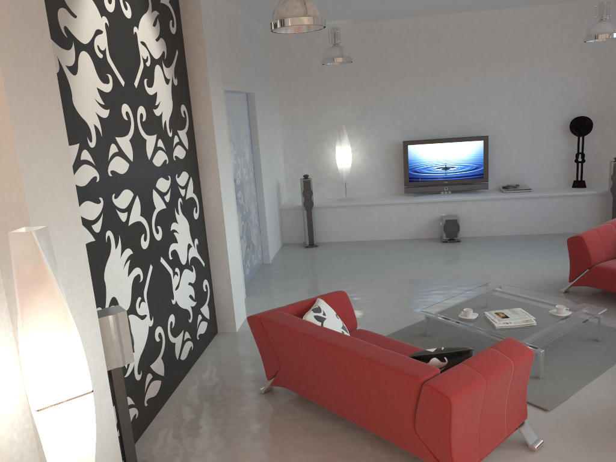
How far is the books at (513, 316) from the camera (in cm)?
458.6
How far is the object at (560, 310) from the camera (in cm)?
461.6
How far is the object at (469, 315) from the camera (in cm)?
469.9
